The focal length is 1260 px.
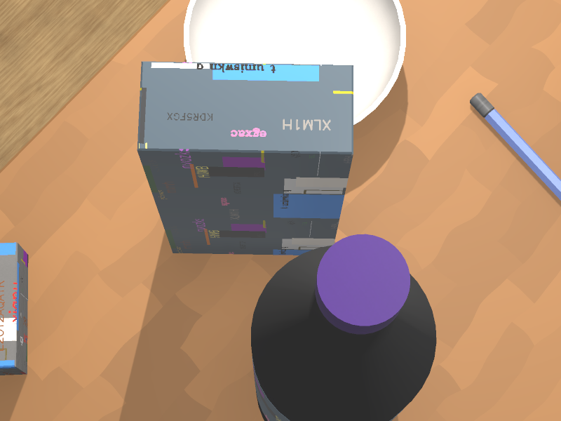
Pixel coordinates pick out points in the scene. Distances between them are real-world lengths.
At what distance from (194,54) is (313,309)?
304 mm

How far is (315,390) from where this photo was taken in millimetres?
486

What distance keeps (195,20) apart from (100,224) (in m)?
0.128

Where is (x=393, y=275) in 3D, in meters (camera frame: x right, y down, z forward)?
(0.036, 0.021, 0.404)

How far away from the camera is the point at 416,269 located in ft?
2.335

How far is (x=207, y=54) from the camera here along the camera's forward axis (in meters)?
0.725

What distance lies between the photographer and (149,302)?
70.6 centimetres

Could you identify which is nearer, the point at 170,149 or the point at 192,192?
the point at 170,149

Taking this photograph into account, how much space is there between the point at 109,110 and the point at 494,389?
10.67 inches

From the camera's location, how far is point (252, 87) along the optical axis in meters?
0.530

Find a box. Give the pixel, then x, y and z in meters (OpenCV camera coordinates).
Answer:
(247, 154), at (-0.014, -0.024, 0.525)

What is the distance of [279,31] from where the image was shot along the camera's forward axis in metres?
0.743

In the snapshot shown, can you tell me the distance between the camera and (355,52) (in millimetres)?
738

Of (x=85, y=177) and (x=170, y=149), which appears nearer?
(x=170, y=149)

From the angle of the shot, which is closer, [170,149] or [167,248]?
[170,149]

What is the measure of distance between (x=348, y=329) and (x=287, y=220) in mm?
228

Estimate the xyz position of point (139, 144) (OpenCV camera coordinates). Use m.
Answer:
(-0.058, -0.028, 0.523)

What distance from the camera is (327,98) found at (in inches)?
20.82
